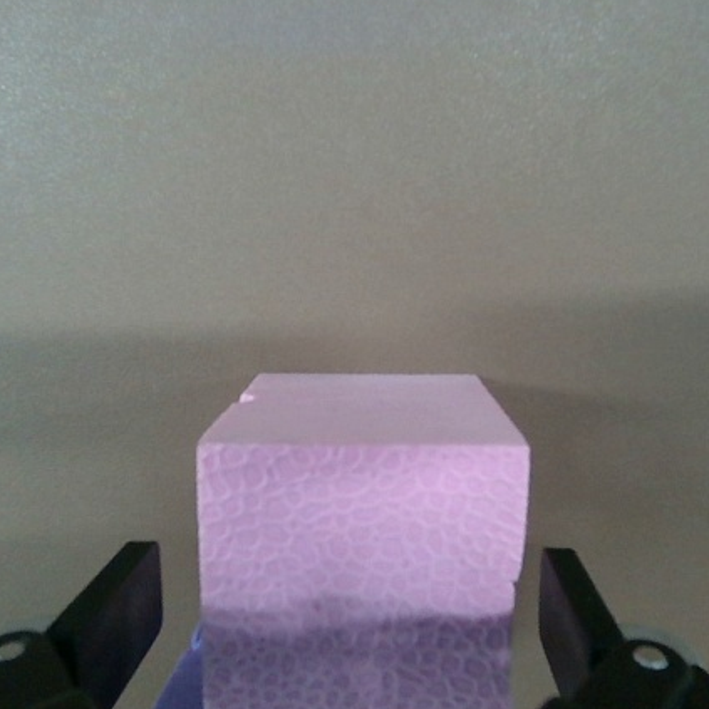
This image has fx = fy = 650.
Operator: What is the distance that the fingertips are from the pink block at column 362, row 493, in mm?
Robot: 58 mm
